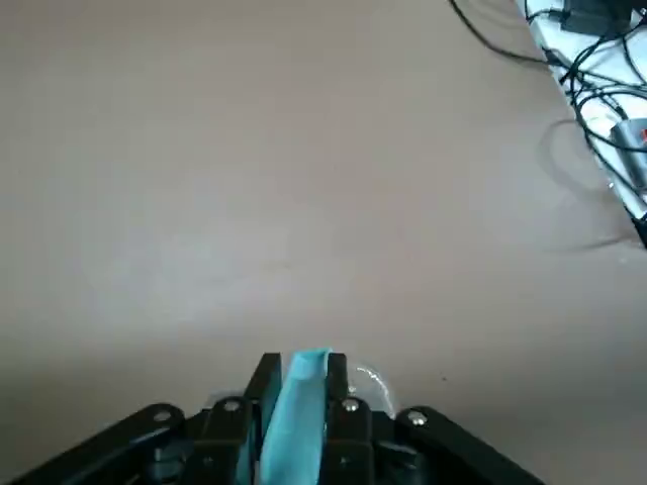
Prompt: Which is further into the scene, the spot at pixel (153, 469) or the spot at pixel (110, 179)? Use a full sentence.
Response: Comparing how far the spot at pixel (153, 469) and the spot at pixel (110, 179) are from the camera, the farther is the spot at pixel (110, 179).

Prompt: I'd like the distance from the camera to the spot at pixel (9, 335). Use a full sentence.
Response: The spot at pixel (9, 335) lies at roughly 47.8 cm from the camera.

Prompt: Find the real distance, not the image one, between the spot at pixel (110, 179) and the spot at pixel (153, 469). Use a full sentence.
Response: As the crow flies, the spot at pixel (110, 179) to the spot at pixel (153, 469) is 53.0 cm.

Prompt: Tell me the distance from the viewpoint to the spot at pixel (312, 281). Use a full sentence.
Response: The distance from the camera to the spot at pixel (312, 281) comes out to 49.0 cm.

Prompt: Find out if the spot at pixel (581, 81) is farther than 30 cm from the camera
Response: Yes

